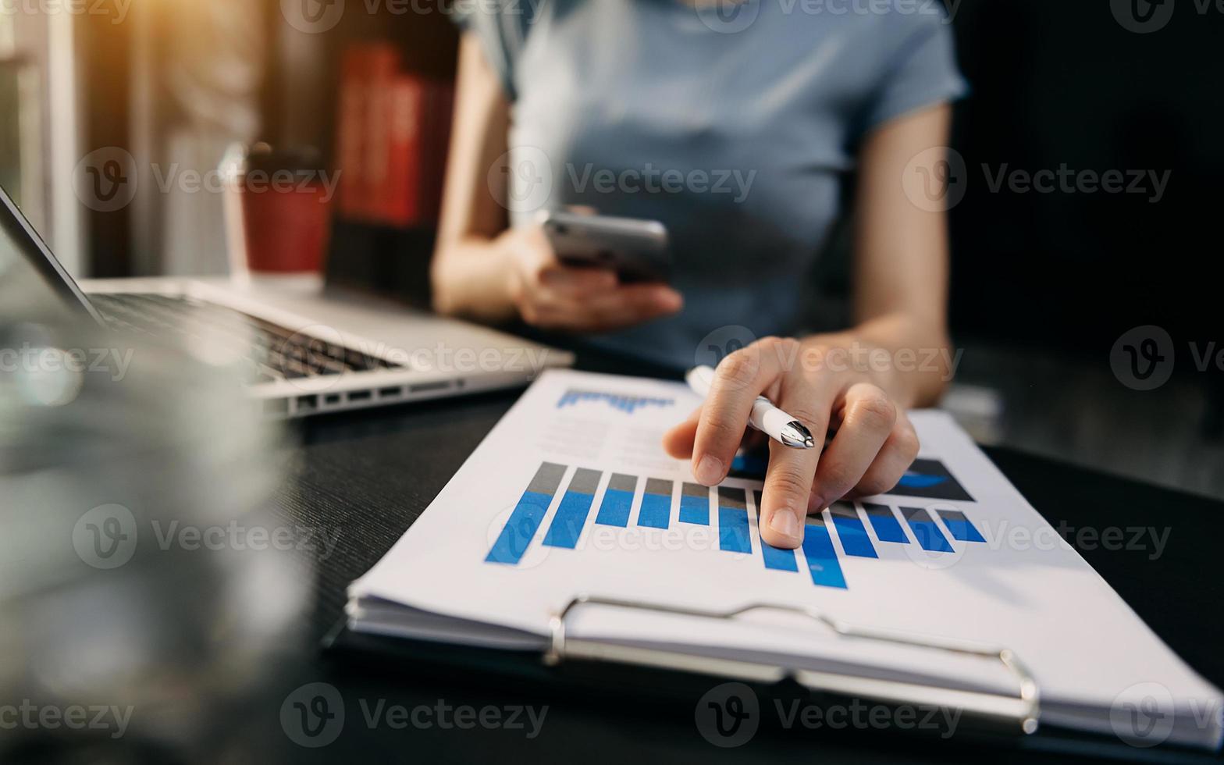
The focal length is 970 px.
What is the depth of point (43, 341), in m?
0.389
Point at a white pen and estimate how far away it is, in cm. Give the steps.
Position in the image: (760, 413)
Edge pixels: (688, 371), (816, 444)
Apparent size = √((816 − 688)² + (444 − 371)²) = 147 px
Actual size ≈ 5.3 cm
Distance = focal length × actual size ÷ apparent size = 970 × 5.3 ÷ 147 = 35.0 cm
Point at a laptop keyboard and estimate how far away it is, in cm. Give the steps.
Position in the image: (234, 336)
Edge pixels: (90, 297), (400, 366)
Apparent size = √((400 − 90)² + (366 − 297)²) = 318 px
Actual size ≈ 16.5 cm
Distance = focal length × actual size ÷ apparent size = 970 × 16.5 ÷ 318 = 50.3 cm
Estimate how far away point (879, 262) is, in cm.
71.8
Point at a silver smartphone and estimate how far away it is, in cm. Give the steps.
Position in the image: (611, 245)
Edge pixels: (543, 228), (671, 258)
Apparent size = √((671 − 543)² + (258 − 228)²) = 131 px
Actual size ≈ 7.2 cm
Distance = focal length × actual size ÷ apparent size = 970 × 7.2 ÷ 131 = 53.3 cm
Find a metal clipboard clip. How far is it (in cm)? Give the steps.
Position in the image: (812, 680)
Edge pixels: (551, 628), (1040, 694)
Apparent size = √((1040 − 551)² + (694 − 628)²) = 493 px
Actual size ≈ 13.1 cm
Distance = focal length × actual size ÷ apparent size = 970 × 13.1 ÷ 493 = 25.8 cm
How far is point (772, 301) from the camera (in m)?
0.781
